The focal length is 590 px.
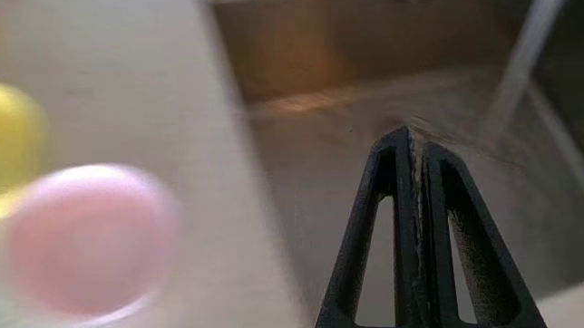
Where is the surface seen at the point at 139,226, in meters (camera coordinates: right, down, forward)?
(-0.116, 0.048, 0.469)

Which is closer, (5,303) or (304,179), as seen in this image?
(5,303)

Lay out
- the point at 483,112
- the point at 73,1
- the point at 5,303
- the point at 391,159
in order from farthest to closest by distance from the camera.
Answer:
the point at 483,112
the point at 73,1
the point at 5,303
the point at 391,159

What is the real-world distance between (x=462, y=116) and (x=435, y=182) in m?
0.74

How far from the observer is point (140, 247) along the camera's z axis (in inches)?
18.35

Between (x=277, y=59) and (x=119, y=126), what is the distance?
25.5 centimetres

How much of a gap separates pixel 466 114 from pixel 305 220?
0.29 meters

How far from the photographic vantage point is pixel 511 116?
82.9cm

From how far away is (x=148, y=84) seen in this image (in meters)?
0.55

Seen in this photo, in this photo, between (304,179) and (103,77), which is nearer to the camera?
(103,77)

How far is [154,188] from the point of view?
45.7 cm

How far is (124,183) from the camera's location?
18.16 inches

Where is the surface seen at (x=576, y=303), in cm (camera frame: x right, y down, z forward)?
(24.0, 11.8, 46.9)

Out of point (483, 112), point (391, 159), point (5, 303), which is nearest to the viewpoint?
point (391, 159)

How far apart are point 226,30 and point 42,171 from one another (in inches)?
10.32

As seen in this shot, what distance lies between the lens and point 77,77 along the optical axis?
1.789 feet

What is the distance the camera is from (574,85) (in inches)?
31.30

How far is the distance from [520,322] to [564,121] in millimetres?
834

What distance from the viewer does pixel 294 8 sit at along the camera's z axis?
66.5 cm

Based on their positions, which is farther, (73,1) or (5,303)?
(73,1)

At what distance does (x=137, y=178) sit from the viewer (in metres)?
0.46

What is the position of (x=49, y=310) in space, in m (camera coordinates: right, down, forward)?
(-0.161, 0.099, 0.411)

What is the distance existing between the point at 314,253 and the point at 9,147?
1.124 ft
